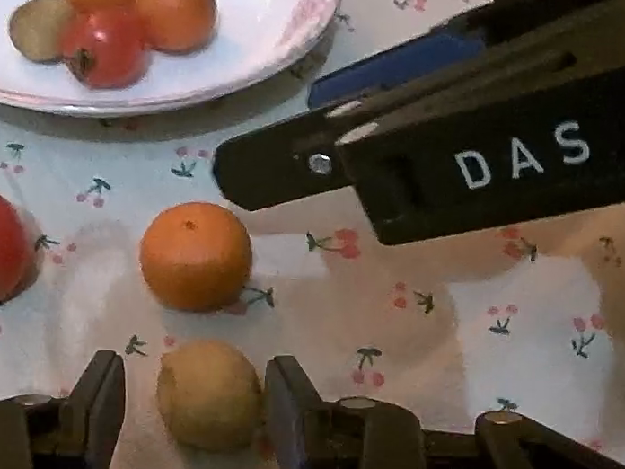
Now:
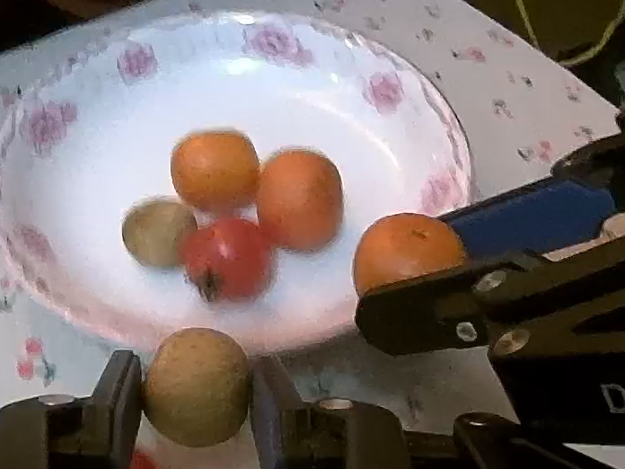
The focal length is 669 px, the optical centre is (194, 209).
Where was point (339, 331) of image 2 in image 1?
[200, 100]
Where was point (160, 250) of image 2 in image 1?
[42, 39]
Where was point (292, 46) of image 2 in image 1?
out of view
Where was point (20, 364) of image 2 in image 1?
out of view
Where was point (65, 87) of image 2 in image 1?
out of view
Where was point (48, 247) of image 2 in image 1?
out of view
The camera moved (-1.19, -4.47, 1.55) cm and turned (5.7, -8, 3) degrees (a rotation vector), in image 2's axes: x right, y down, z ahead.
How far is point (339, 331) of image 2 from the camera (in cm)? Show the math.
Same point in image 1: (200, 100)
Lens distortion: small
Without the rotation = (200, 100) rotated by (-5.7, 8, -3) degrees = (290, 164)
Parallax in y = 164 - 331 = -167 px
Pixels from centre = 164 - 209 = -45 px
Depth = (focal length · move down - pixels from centre · move ahead) / parallax = (669 · (-4.47) - (-45) · 1.55) / (-167) = (-2990.43 - (-69.75)) / (-167) = -2920.68 / (-167) = 17.5 cm
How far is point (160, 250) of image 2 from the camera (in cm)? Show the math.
Same point in image 1: (42, 39)
Lens distortion: too large to triangulate
Depth ≈ 20.3 cm
